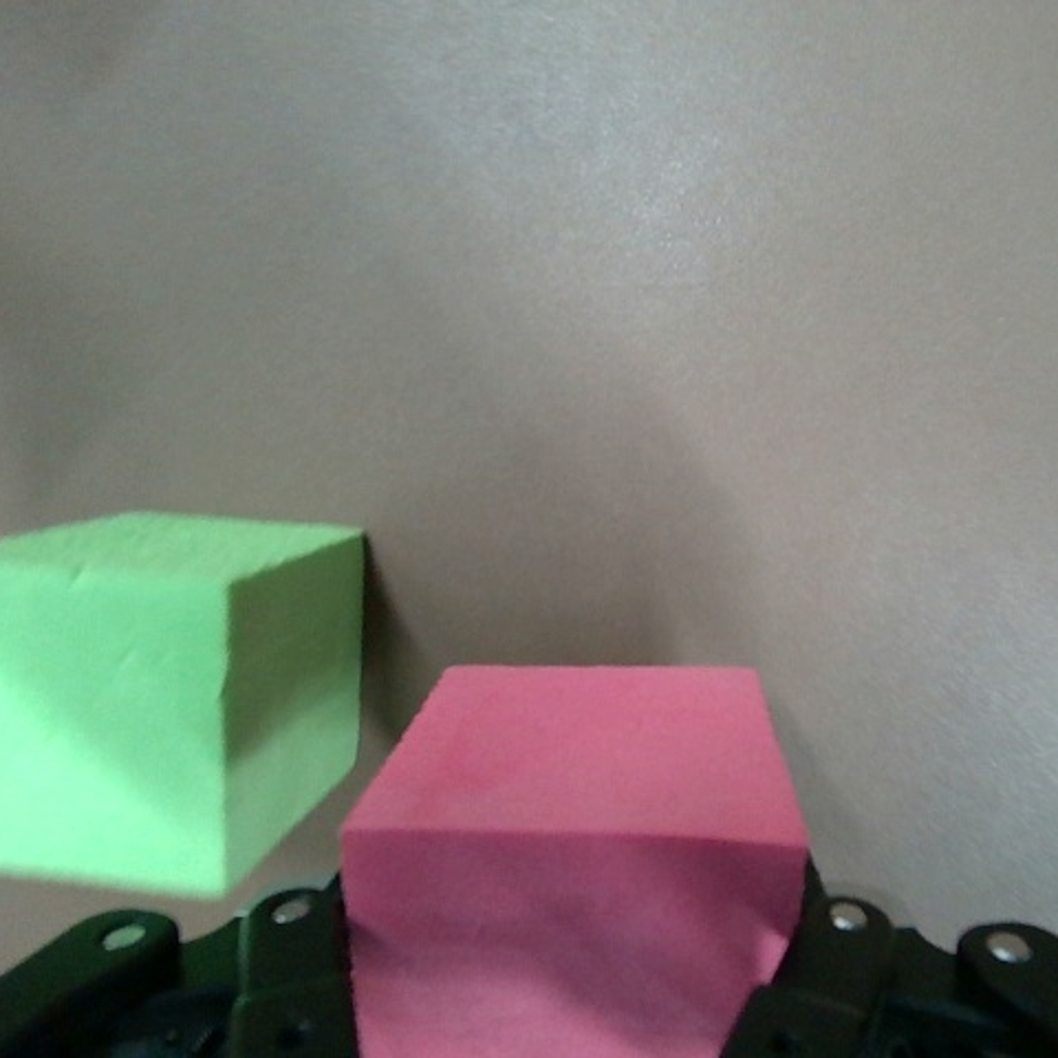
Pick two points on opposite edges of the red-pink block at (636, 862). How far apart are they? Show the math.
Physical size ≈ 5.8 cm
Opposite edges: (344, 862), (803, 862)
Size in pixels = 803 - 344 = 459 px
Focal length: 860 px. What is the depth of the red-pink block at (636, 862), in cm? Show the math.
Depth = focal length × physical size / size in pixels = 860 × 5.8 / 459 = 10.9 cm
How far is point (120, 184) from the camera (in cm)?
19.8
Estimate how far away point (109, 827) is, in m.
0.154
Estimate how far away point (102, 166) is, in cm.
19.8
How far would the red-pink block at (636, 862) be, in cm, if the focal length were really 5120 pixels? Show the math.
Depth = focal length × physical size / size in pixels = 5120 × 5.8 / 459 = 64.7 cm
